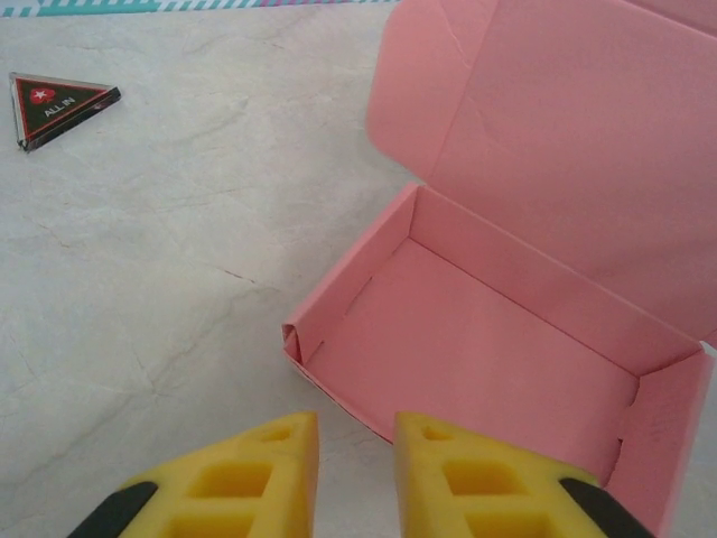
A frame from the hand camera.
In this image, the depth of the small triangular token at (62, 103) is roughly 10.9 inches.
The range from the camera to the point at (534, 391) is 8.4 inches.
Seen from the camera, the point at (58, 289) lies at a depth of 8.6 inches.
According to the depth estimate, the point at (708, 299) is 6.8 inches from the camera.
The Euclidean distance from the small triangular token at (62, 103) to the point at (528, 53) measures 10.9 inches.
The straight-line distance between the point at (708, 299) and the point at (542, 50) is 4.6 inches.
